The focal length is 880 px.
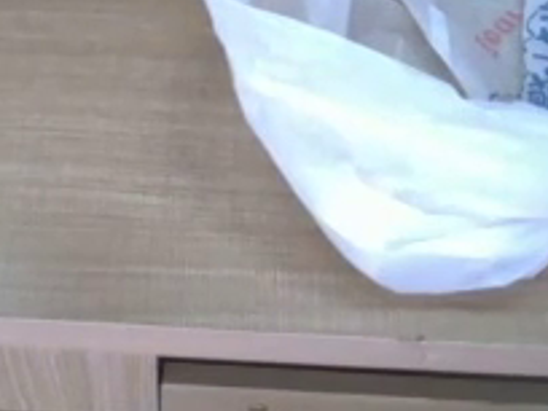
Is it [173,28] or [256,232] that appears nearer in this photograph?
[256,232]

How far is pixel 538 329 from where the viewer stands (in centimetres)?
39.9

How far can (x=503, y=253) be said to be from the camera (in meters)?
0.381

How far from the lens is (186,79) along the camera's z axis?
1.512ft

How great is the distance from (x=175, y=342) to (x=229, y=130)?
0.388 feet

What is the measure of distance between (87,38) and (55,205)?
0.365ft

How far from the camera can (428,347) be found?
39.0cm

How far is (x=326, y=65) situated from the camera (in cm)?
35.6

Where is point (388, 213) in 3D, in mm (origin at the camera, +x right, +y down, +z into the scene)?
(46, 4, 373)

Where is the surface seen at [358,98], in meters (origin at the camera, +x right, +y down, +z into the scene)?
(0.032, -0.042, 0.357)

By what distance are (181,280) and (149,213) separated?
0.039 meters

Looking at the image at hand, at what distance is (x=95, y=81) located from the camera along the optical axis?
0.452 meters

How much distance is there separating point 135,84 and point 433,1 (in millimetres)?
174

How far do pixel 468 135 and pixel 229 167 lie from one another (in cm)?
12.2

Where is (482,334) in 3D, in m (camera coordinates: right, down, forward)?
(0.089, 0.057, 0.393)

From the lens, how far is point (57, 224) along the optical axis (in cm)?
39.8

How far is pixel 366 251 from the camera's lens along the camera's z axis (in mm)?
378

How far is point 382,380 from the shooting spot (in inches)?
18.01

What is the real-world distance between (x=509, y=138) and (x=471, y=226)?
0.133 ft
